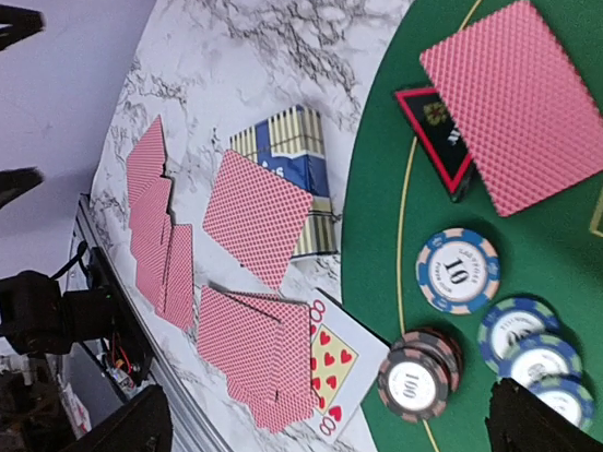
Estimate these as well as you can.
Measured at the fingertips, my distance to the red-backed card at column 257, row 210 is 0.16 metres.
